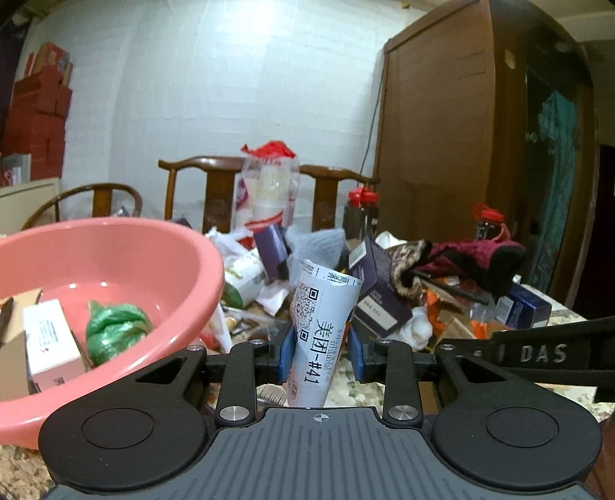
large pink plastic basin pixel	169,246
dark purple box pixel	375,296
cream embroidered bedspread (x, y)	Not visible
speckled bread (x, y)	Not found
